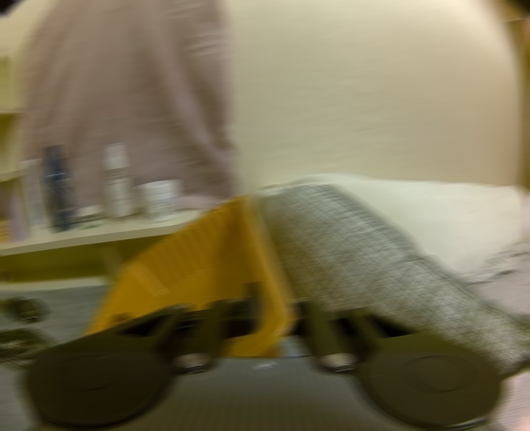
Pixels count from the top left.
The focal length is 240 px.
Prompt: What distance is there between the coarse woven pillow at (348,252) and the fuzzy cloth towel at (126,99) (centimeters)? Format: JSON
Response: {"estimate_cm": 40.9}

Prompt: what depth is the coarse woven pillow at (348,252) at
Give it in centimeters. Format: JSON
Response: {"estimate_cm": 24.4}

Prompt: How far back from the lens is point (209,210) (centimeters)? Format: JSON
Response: {"estimate_cm": 43.2}

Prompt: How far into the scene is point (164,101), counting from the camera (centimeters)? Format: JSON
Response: {"estimate_cm": 34.9}

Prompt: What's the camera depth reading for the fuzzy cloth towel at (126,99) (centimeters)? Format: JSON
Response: {"estimate_cm": 32.9}

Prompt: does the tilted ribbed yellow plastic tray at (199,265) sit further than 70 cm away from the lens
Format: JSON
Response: {"estimate": false}

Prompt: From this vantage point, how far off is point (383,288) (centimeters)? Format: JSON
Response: {"estimate_cm": 20.2}

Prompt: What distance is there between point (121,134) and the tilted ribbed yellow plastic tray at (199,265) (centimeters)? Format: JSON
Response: {"estimate_cm": 26.0}

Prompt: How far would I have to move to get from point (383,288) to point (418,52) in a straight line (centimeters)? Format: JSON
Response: {"estimate_cm": 72.8}

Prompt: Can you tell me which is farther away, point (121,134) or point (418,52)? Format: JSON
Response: {"estimate": "point (418,52)"}

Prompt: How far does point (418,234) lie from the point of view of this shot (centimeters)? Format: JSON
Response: {"estimate_cm": 39.8}

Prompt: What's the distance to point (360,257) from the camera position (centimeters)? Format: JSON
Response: {"estimate_cm": 23.4}

